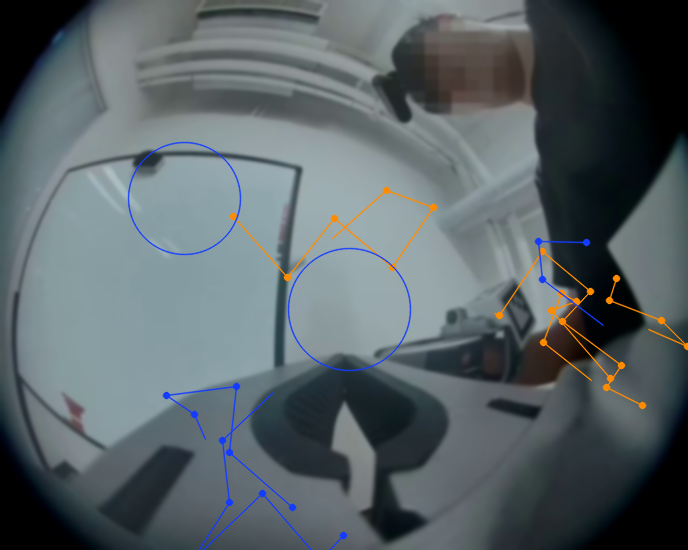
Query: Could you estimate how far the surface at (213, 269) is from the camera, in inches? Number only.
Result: 12.2
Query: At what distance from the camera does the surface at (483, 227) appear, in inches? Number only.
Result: 47.0
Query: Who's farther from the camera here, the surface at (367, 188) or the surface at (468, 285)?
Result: surface at (468, 285)
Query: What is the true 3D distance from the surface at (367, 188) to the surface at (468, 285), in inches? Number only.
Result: 47.5
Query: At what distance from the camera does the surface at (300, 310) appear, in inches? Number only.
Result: 26.7
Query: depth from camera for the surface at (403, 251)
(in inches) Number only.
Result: 40.2
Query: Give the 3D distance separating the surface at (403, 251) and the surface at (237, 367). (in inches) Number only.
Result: 40.3
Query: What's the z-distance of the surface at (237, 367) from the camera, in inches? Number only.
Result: 10.9
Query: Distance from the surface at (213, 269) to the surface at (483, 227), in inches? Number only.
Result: 73.0
